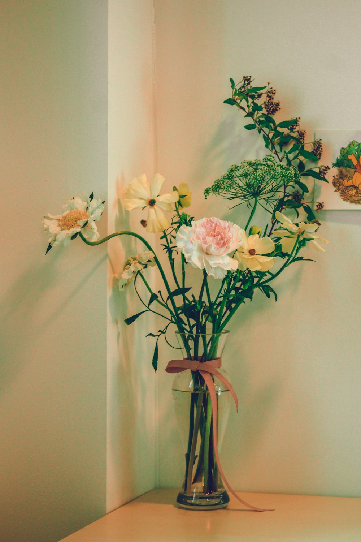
how far the green foliage sprig at x=278, y=132 from the clear glass vase at x=201, y=423
1: 2.57 m
2: 1.36 m
3: 0.72 m
4: 0.38 m
Answer: 4: 0.38 m
I'd like the real length of the clear glass vase, please.
1: 0.21 m
2: 0.32 m
Answer: 1: 0.21 m
Across, is the clear glass vase bigger than 0.03 m?
1: No
2: Yes
Answer: 2: Yes
When you look at this picture and think about how far things are from the camera, which would you say is nearer, the pink carnation or the green foliage sprig at x=278, y=132?
1: the pink carnation
2: the green foliage sprig
Answer: 1: the pink carnation
What width must the gripper clear to close on the pink carnation?
1: 0.07 m
2: 0.04 m
3: 0.13 m
Answer: 1: 0.07 m
